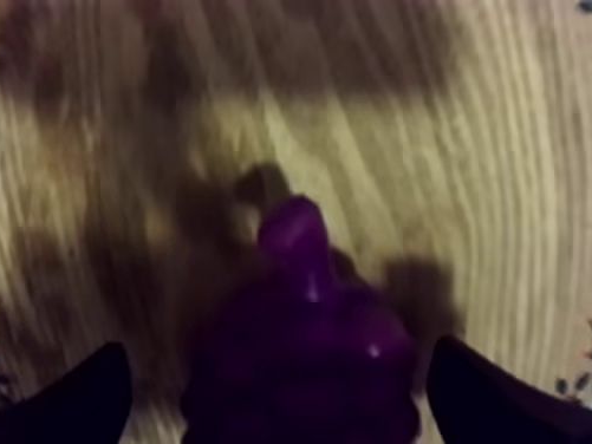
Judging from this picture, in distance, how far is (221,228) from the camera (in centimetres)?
15.1

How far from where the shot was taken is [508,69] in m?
0.139

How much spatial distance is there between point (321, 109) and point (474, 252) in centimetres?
7.4

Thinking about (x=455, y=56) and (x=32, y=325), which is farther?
(x=32, y=325)

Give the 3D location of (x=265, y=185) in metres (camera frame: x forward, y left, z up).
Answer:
(0.148, 0.010, 0.012)

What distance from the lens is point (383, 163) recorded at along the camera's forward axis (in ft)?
0.481

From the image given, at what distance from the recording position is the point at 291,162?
146 mm

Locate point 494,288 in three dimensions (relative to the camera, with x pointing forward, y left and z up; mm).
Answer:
(159, -75, -25)

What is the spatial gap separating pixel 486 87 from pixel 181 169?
106mm

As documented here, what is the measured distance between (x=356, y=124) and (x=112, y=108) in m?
0.080

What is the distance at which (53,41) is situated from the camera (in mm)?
134

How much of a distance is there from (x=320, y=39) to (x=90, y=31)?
0.077 metres

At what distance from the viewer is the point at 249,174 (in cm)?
14.7

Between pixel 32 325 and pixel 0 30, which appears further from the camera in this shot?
pixel 32 325

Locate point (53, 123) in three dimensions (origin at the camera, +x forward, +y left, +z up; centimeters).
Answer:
(14.1, 8.4, 3.5)

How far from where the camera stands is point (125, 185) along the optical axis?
0.147m

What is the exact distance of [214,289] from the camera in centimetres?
15.7

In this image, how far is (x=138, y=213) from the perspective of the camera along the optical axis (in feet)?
0.491
